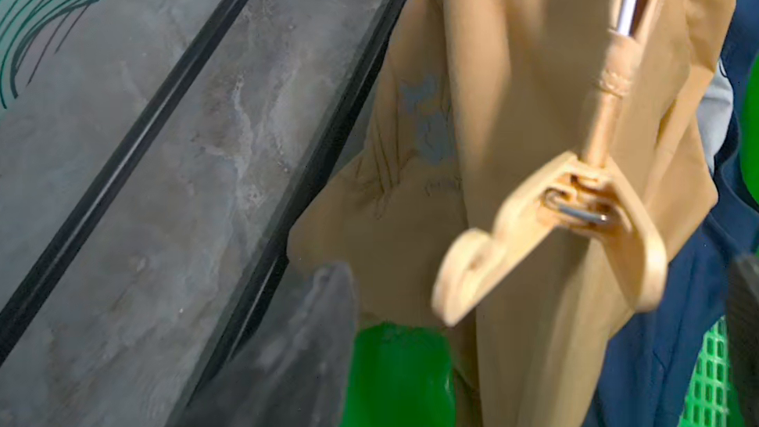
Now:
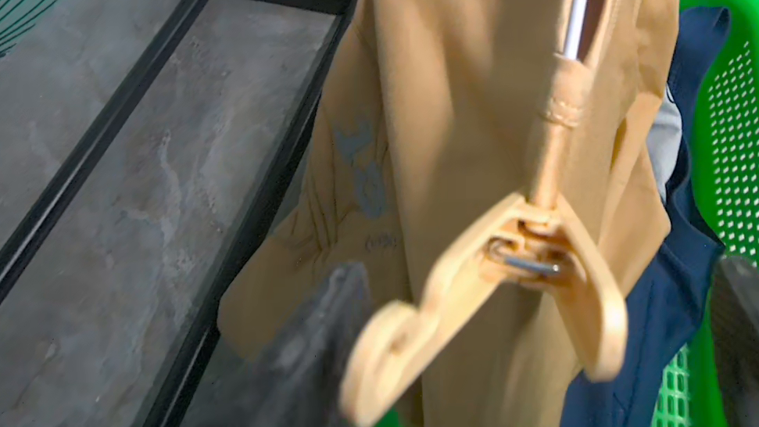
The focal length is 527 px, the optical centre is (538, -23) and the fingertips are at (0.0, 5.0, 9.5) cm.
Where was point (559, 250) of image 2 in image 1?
[607, 203]
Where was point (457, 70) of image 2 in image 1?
[515, 35]
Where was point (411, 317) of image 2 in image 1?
[486, 242]
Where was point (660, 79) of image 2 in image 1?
[714, 53]
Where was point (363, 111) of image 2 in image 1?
[429, 64]
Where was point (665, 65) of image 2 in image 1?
[719, 39]
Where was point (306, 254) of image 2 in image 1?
[370, 195]
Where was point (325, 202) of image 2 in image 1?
[388, 148]
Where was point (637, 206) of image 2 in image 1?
[684, 176]
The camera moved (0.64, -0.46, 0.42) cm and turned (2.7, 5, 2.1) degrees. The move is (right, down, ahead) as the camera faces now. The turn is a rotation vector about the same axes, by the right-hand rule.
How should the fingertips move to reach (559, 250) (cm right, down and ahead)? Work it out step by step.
Same point in image 1: (607, 203)
Lens distortion: small, but non-square pixels can throw off triangulation
Estimated depth ≈ 10.4 cm
Right of the camera ≈ 0.4 cm
Down from the camera ≈ 5.0 cm
Offset = (right, down, depth) - fingertips = (0.4, 5.0, 10.4) - (0.0, 5.0, 9.5) = (0.4, 0.0, 0.9) cm
Between the fingers? maybe
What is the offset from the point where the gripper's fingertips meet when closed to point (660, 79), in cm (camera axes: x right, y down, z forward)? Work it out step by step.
Same point in image 1: (714, 53)
Lens distortion: small
Corrected for the turn = (714, 53) rotated by (-2.7, -5, -2.1) degrees = (668, 71)
Parallax in x = 668 - 660 = 8 px, too small to triangulate
Estimated depth ≈ 34.1 cm
Right of the camera ≈ 7.9 cm
Down from the camera ≈ 6.2 cm
Offset = (right, down, depth) - fingertips = (7.9, 6.2, 34.1) - (0.0, 5.0, 9.5) = (7.9, 1.2, 24.6) cm
Between the fingers? no
